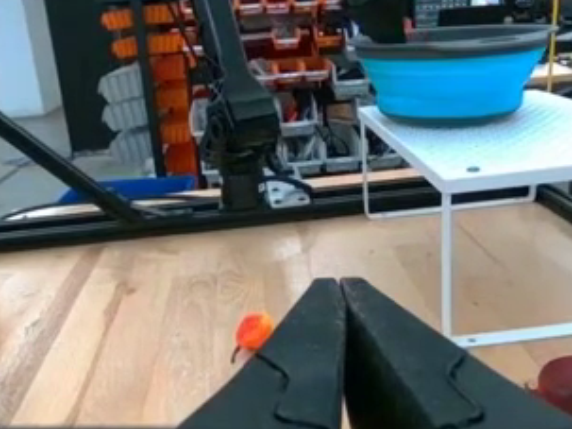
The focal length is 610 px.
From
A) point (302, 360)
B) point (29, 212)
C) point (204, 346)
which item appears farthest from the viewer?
point (29, 212)

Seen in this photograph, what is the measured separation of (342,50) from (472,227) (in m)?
1.677

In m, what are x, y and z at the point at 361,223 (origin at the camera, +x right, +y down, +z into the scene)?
(0.091, 0.011, 0.741)

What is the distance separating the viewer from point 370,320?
0.087 m

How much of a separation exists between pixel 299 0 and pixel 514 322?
6.310 ft

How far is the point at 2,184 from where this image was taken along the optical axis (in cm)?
376.6

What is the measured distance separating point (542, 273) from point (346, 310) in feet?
1.771

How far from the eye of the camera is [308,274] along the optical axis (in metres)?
0.618

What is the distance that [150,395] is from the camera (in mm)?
444

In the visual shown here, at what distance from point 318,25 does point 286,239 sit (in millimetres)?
1692

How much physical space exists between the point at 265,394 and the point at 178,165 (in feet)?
8.962

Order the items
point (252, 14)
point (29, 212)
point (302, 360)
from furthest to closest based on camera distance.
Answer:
point (252, 14), point (29, 212), point (302, 360)

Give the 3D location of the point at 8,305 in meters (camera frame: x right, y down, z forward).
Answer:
(-0.276, 0.090, 0.603)

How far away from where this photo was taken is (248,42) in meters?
2.313

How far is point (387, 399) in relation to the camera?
0.242ft

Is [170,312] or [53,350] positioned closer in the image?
[53,350]

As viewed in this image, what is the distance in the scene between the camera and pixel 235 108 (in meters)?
0.709

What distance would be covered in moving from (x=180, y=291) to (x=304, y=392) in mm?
552

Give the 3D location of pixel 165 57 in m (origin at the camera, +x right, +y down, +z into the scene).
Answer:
(-0.516, -0.670, 2.586)

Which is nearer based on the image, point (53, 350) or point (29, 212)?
point (53, 350)

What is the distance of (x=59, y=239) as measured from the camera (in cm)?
74.9

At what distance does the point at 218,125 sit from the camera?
734 mm

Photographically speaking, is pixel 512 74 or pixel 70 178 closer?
pixel 512 74
